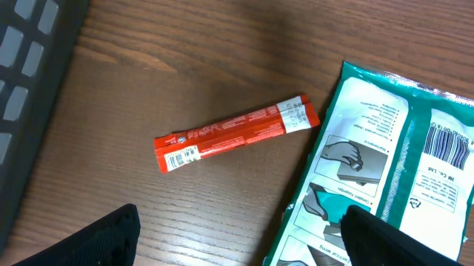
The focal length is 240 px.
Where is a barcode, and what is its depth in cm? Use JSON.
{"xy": [446, 145], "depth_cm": 20.2}
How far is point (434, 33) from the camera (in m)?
0.25
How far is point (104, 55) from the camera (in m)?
0.24
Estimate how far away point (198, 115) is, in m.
0.24
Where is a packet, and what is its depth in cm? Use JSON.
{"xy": [183, 147], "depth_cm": 22.5}
